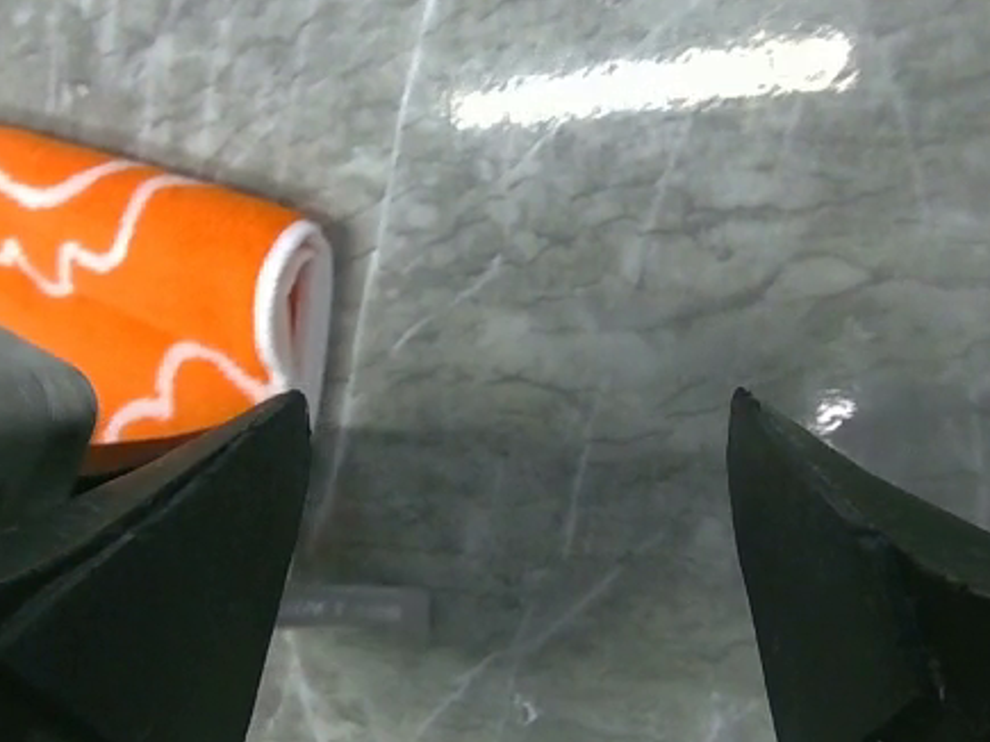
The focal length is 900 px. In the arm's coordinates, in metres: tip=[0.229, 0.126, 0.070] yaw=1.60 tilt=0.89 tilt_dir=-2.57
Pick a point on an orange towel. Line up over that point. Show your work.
Orange towel: at (176, 287)
Spot straight below the gripper: (673, 356)
Gap right in the picture ≈ -0.141 m
Gap up in the picture ≈ 0.009 m
Picture right, in the arm's axes = (cos(yaw), sin(yaw)) = (cos(1.60), sin(1.60)) = (-0.029, 1.000)
Picture up, in the arm's axes = (-sin(yaw), cos(yaw)) = (-1.000, -0.029)
Move = gap right * picture right + gap up * picture up = -0.141 * (-0.029, 1.000) + 0.009 * (-1.000, -0.029) = (-0.005, -0.141) m
Target = tip + move = (0.229, 0.126) + (-0.005, -0.141) = (0.224, -0.015) m
Length of the move = sqrt((-0.005)^2 + (-0.141)^2) = 0.141 m
Lined up already (within 0.02 m)? 0.141 >= 0.02, so no
